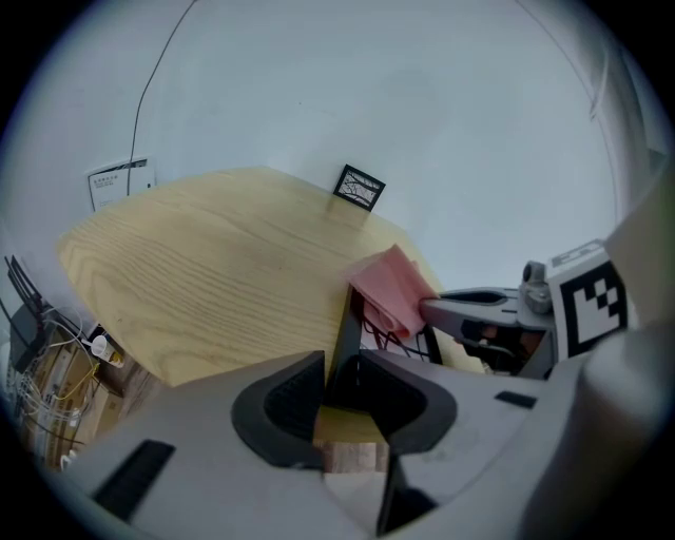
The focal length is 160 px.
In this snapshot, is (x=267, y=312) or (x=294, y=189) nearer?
(x=267, y=312)

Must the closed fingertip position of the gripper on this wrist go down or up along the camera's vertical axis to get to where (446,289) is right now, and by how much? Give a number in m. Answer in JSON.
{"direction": "down", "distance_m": 0.049}

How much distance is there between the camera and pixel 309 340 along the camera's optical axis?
114 mm

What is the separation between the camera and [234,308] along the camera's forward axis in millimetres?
105

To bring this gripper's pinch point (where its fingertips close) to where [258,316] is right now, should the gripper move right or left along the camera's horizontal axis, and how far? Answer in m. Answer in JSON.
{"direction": "left", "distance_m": 0.068}

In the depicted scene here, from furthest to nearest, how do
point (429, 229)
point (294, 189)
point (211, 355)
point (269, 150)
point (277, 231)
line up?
1. point (429, 229)
2. point (269, 150)
3. point (294, 189)
4. point (277, 231)
5. point (211, 355)

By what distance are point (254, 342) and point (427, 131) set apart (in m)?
0.658

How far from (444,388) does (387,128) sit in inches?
23.79

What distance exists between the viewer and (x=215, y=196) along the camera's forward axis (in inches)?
8.19

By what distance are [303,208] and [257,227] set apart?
136 mm

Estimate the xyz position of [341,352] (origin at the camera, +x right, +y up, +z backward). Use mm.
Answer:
(2, -64, -113)

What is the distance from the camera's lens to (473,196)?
46.3 centimetres

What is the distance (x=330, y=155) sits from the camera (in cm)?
45.4

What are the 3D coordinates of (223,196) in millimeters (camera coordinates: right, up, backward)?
(-192, 122, -217)

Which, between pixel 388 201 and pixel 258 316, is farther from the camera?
pixel 388 201

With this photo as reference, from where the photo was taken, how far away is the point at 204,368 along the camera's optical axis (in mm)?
68

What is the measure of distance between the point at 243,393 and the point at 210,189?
321 millimetres

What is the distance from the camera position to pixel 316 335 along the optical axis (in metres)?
0.119

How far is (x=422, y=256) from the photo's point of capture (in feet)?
1.392

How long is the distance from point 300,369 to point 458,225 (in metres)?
0.714

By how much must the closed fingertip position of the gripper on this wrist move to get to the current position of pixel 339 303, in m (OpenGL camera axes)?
(-0.008, 0.020, -0.046)

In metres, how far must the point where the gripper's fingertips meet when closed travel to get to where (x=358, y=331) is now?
0.020

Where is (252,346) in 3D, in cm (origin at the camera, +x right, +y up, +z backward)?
(-5.7, -5.1, -9.2)

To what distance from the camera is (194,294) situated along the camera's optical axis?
96mm

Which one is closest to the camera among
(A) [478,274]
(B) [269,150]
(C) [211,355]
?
(C) [211,355]

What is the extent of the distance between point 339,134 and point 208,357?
0.594 m

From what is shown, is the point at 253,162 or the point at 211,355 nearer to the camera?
the point at 211,355
